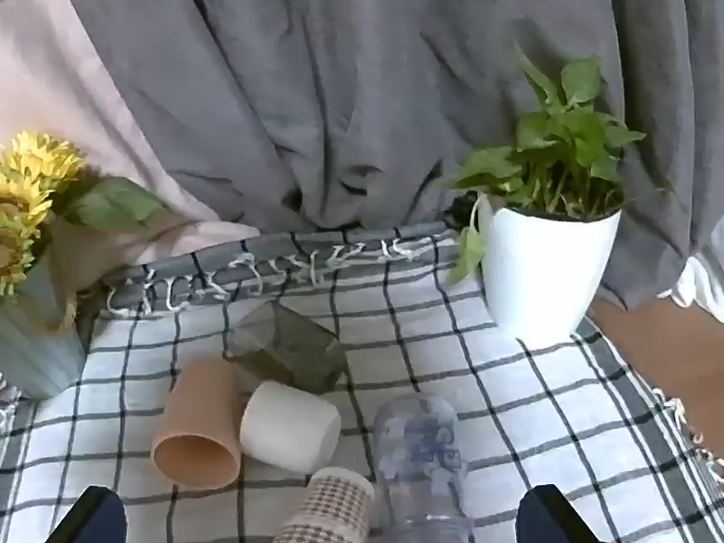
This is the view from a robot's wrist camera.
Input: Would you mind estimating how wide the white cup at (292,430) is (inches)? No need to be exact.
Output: 3 inches.
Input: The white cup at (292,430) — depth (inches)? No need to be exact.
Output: 16 inches.
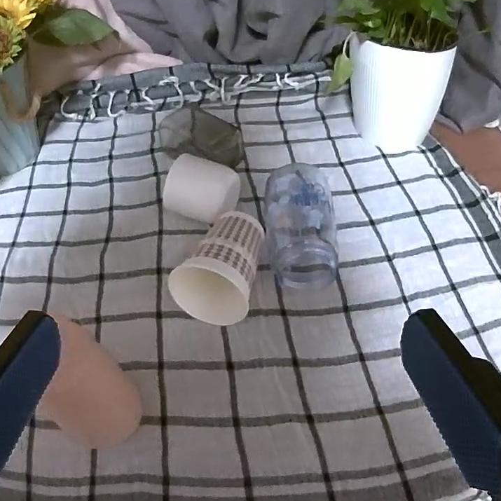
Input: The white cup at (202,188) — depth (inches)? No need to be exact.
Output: 18 inches.
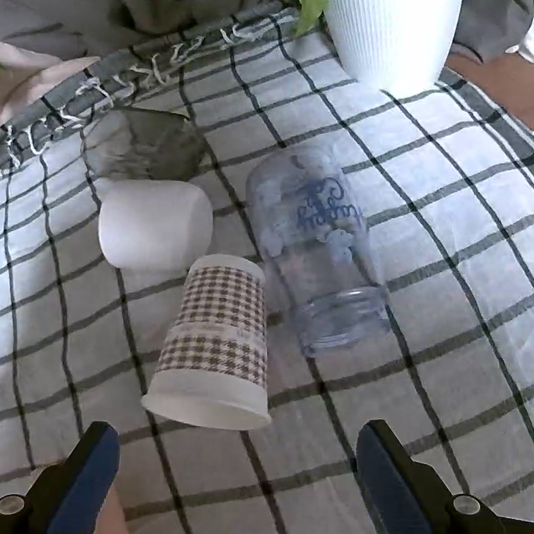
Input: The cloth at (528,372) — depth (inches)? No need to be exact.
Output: 8 inches.
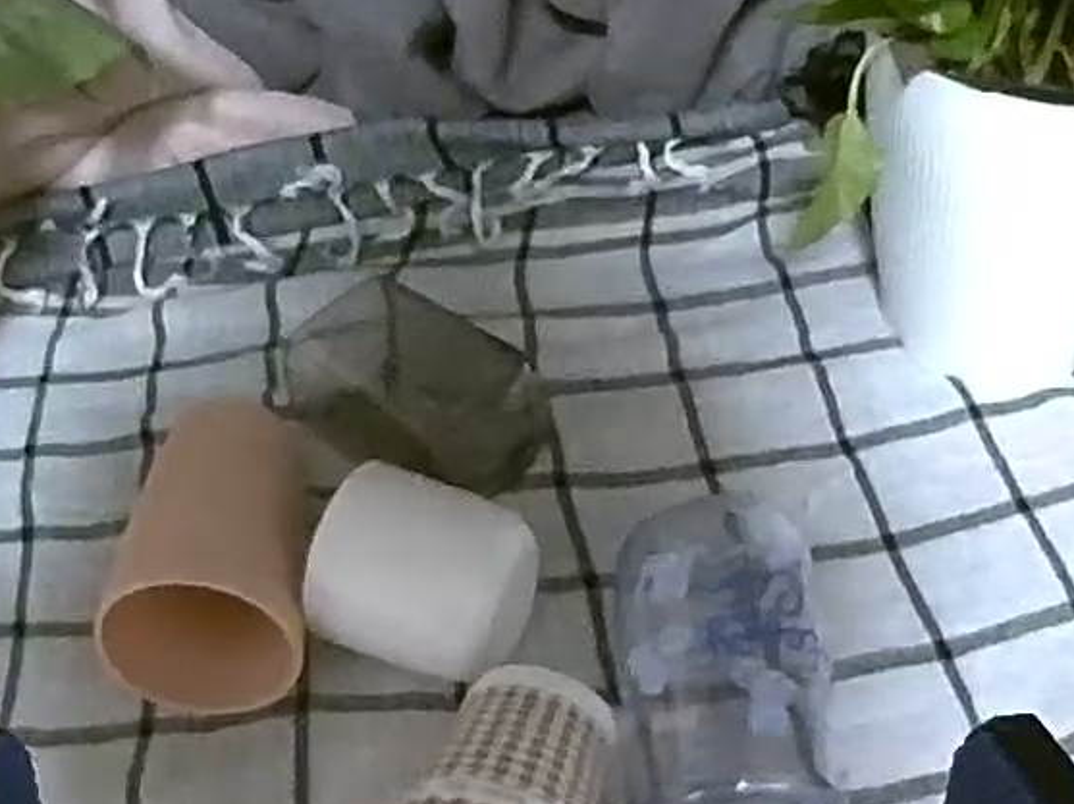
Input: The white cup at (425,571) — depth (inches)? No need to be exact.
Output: 16 inches.
